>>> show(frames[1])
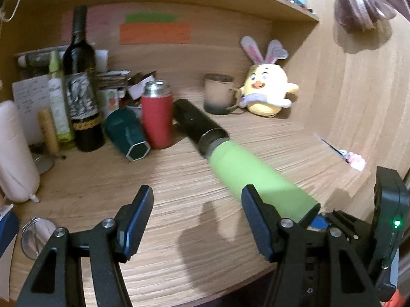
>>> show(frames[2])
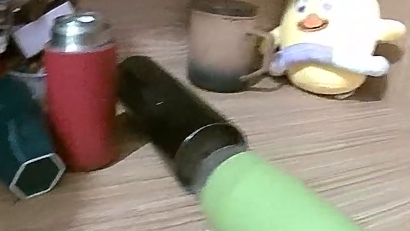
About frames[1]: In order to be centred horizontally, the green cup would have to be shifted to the right.
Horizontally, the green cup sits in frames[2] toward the left.
